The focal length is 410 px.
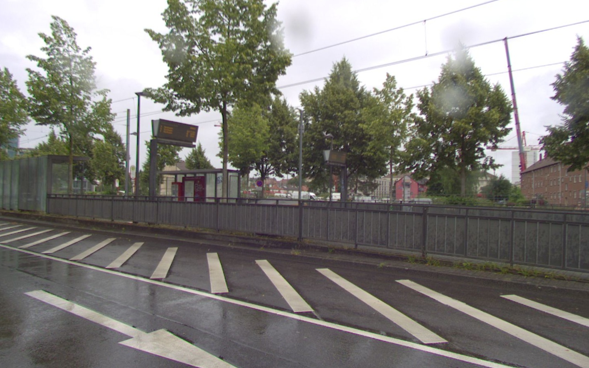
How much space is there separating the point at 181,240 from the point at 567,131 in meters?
25.7

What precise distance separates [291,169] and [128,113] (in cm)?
1592

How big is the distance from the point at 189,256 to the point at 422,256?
664cm

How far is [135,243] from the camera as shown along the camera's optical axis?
11.9 metres

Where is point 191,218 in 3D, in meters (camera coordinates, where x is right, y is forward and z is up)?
(-3.00, 11.81, -0.98)

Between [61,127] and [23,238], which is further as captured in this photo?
[61,127]

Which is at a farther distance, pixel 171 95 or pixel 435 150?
pixel 435 150

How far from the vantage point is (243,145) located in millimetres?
26205

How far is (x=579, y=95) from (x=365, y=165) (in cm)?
1494

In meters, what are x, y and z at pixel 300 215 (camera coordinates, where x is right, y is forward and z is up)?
(0.14, 9.45, -0.70)

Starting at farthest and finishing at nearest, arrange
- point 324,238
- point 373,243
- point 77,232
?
point 77,232
point 324,238
point 373,243

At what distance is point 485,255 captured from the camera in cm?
705

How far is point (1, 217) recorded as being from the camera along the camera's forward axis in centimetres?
2116

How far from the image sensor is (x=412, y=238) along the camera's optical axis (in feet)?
25.7

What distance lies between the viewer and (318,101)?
35081 mm

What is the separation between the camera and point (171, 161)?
3187 cm

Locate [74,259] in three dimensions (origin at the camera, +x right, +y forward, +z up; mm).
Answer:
(-4968, 9036, -1653)

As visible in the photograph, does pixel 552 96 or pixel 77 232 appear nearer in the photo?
pixel 77 232

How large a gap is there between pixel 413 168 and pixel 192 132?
21.9 meters

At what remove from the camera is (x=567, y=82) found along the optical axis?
26735mm

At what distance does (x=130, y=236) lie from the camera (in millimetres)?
12471

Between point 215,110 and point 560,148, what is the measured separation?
2386 centimetres

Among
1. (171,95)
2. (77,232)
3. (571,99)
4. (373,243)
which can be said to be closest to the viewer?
(373,243)
